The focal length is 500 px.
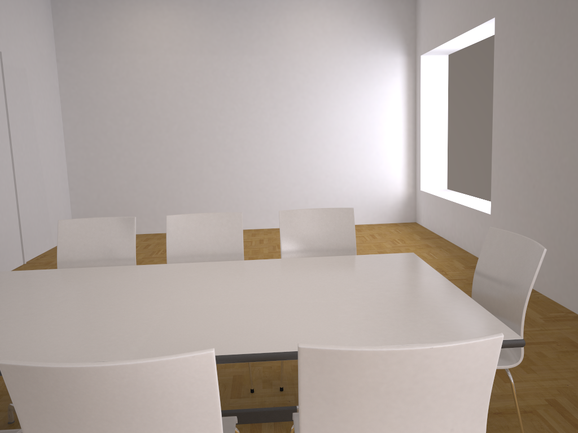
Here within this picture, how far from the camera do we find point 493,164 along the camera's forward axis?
16.4 ft

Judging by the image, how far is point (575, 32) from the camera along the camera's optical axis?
3.61 meters

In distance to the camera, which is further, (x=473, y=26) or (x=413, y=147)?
(x=413, y=147)

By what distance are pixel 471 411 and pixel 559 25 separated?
140 inches

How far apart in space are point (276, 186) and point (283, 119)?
992 millimetres

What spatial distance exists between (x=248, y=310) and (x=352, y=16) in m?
6.25

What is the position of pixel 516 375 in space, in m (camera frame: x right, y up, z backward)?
(1.29, -0.96, -2.84)

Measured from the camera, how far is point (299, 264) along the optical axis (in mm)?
2628

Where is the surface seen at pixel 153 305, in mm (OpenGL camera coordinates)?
(-554, -409, -2049)

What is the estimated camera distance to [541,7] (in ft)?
13.2

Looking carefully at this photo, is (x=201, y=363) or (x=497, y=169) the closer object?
(x=201, y=363)

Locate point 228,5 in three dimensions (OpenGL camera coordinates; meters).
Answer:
(-0.86, 2.86, -7.13)

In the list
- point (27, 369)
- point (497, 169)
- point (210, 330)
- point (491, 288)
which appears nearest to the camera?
point (27, 369)

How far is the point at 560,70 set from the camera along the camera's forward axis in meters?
3.81

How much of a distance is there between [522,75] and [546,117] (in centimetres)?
54

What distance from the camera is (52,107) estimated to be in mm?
6916

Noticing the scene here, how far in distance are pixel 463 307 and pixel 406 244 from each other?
14.4 ft

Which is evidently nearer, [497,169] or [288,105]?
[497,169]

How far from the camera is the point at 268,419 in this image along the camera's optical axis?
2234 mm

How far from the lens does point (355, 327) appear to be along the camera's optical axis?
1.74 meters

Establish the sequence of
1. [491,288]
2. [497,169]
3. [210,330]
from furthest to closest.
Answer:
[497,169] → [491,288] → [210,330]

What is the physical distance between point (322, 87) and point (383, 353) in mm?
6595

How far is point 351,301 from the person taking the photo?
2.02 m
